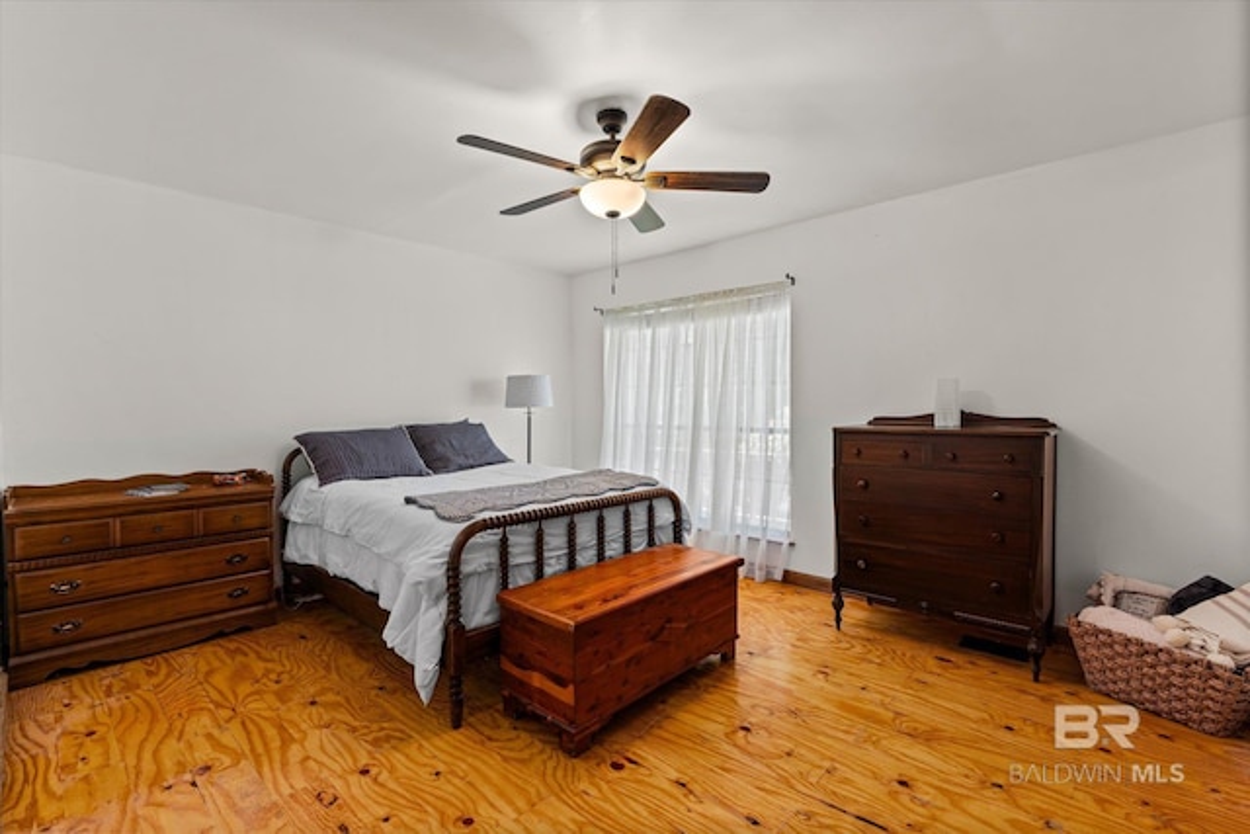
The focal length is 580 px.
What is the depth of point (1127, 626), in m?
2.400
